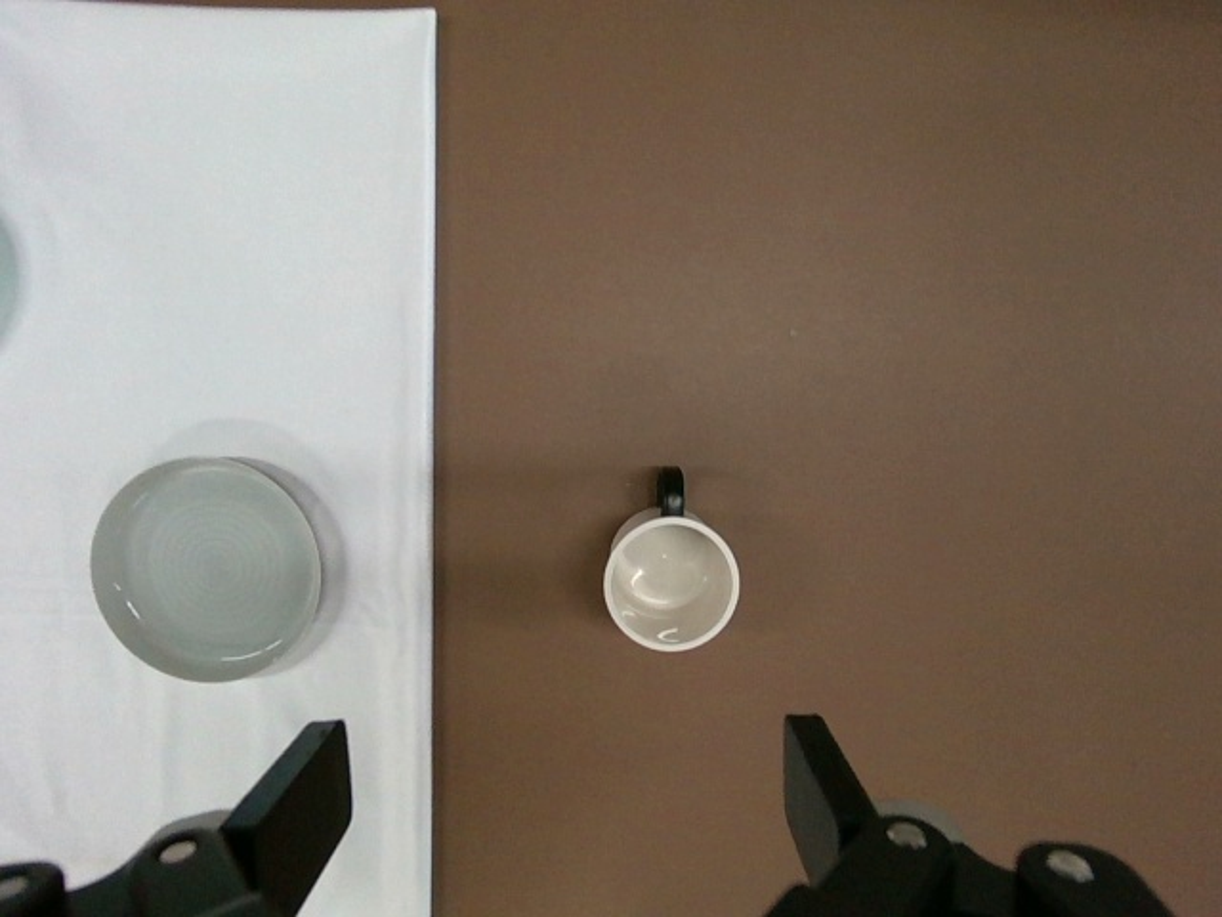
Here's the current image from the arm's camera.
Query: The gray plate located at 205,553 width?
Result: 0.180 meters
Query: In this picture, how far from the camera is the gray plate located at 205,553?
Result: 0.594 meters
Query: Give me the range from the camera to the white mug located at 673,572.
Result: 0.589 meters
